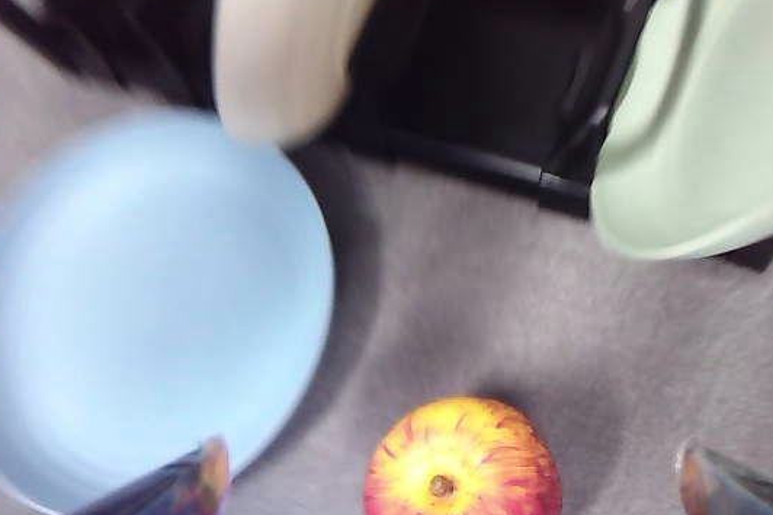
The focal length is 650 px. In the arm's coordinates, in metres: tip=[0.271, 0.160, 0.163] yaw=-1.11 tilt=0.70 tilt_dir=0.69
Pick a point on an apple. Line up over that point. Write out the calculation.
Apple: at (464, 492)
Going straight down, the gripper lands at: (503, 491)
Gap right in the image ~ -0.013 m
Gap up in the image ~ 0.000 m
Image right, in the arm's axes = (cos(yaw), sin(yaw)) = (cos(-1.11), sin(-1.11)) = (0.445, -0.896)
Image up, in the arm's axes = (-sin(yaw), cos(yaw)) = (0.896, 0.445)
Move = gap right * image right + gap up * image up = -0.013 * (0.445, -0.896) + 0.000 * (0.896, 0.445) = (-0.006, 0.012) m
Goal = tip + move = (0.271, 0.160) + (-0.006, 0.012) = (0.265, 0.172) m
Length of the move = sqrt((-0.006)**2 + 0.012**2) = 0.013 m
Lined up to begin with (within 0.02 m)? 0.013 < 0.02, so yes
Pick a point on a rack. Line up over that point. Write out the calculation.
Rack: at (481, 93)
Going straight down, the gripper lands at: (503, 491)
Gap right in the image ~ -0.015 m
Gap up in the image ~ 0.193 m
Image right, in the arm's axes = (cos(yaw), sin(yaw)) = (cos(-1.11), sin(-1.11)) = (0.445, -0.896)
Image up, in the arm's axes = (-sin(yaw), cos(yaw)) = (0.896, 0.445)
Move = gap right * image right + gap up * image up = -0.015 * (0.445, -0.896) + 0.193 * (0.896, 0.445) = (0.166, 0.099) m
Goal = tip + move = (0.271, 0.160) + (0.166, 0.099) = (0.437, 0.259) m
Length of the move = sqrt(0.166**2 + 0.099**2) = 0.193 m
Lined up to begin with (within 0.02 m)? 0.193 >= 0.02, so no
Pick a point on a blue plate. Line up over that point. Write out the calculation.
Blue plate: at (143, 298)
Going straight down, the gripper lands at: (503, 491)
Gap right in the image ~ -0.189 m
Gap up in the image ~ 0.100 m
Image right, in the arm's axes = (cos(yaw), sin(yaw)) = (cos(-1.11), sin(-1.11)) = (0.445, -0.896)
Image up, in the arm's axes = (-sin(yaw), cos(yaw)) = (0.896, 0.445)
Move = gap right * image right + gap up * image up = -0.189 * (0.445, -0.896) + 0.100 * (0.896, 0.445) = (0.005, 0.214) m
Goal = tip + move = (0.271, 0.160) + (0.005, 0.214) = (0.276, 0.374) m
Length of the move = sqrt(0.005**2 + 0.214**2) = 0.214 m
Lined up to begin with (within 0.02 m)? 0.214 >= 0.02, so no
